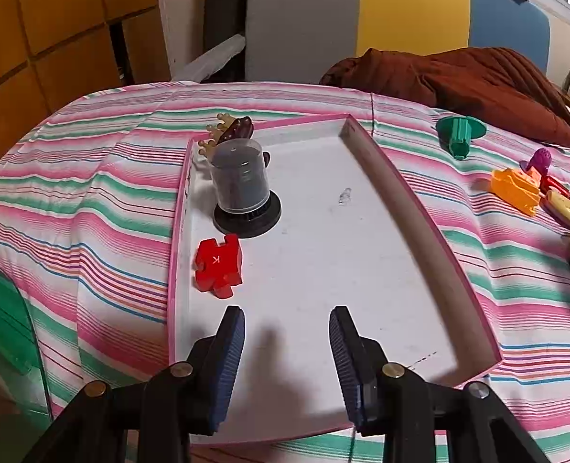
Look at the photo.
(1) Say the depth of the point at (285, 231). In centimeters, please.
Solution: Maybe 23.9cm.
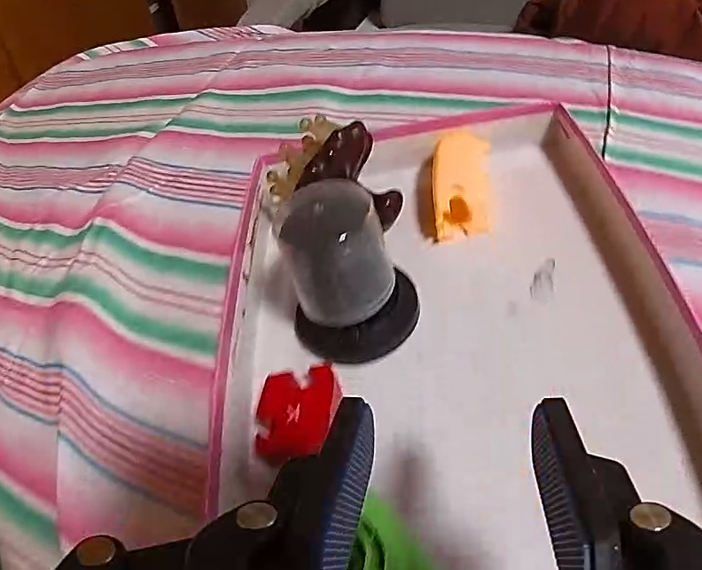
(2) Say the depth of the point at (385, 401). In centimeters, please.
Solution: Maybe 22.2cm.
